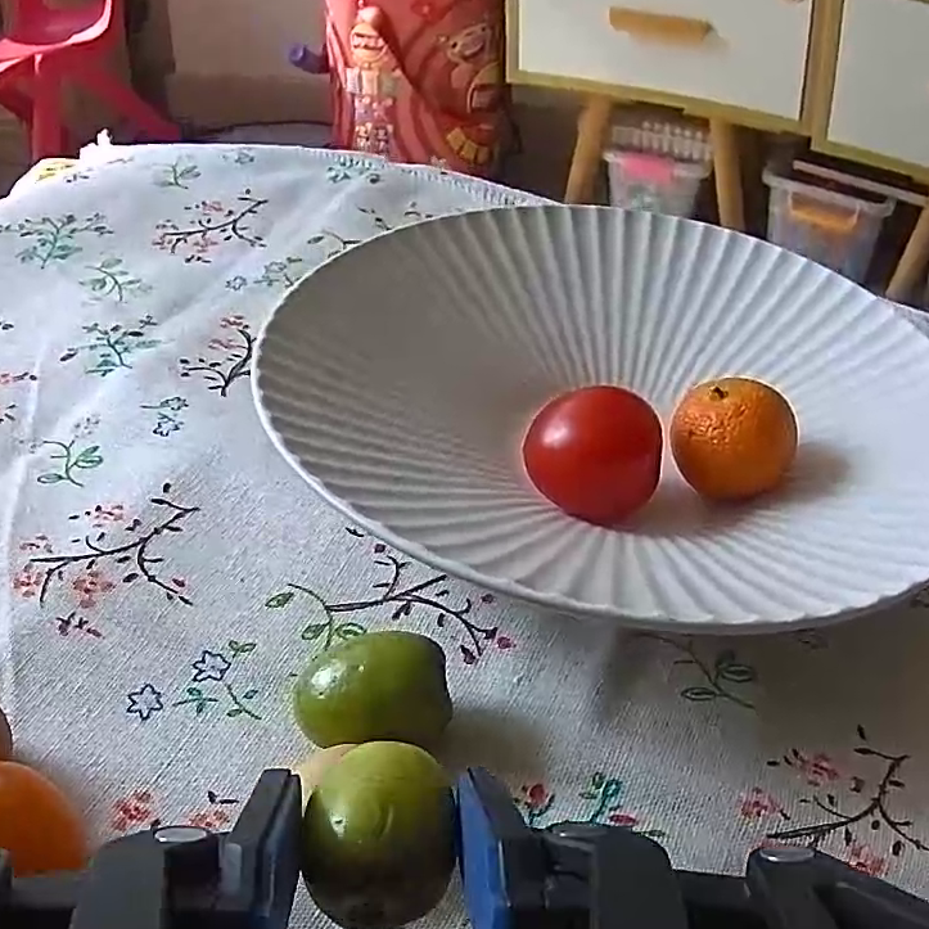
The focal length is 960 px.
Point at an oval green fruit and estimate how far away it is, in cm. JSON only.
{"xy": [380, 684], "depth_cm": 18.9}
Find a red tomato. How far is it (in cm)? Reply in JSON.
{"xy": [594, 446], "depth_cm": 23.4}
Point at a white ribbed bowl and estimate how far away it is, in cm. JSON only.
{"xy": [409, 365], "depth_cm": 27.7}
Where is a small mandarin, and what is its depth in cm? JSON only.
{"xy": [730, 429], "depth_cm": 23.6}
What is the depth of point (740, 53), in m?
0.901
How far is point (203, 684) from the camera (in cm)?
21.9
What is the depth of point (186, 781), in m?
0.199
